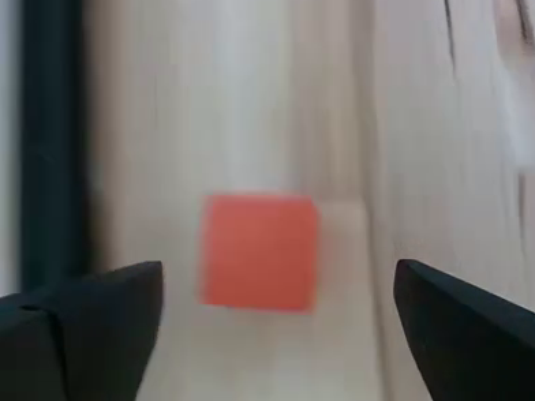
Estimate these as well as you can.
Side to side, the width of the orange block is about 0.029 m.
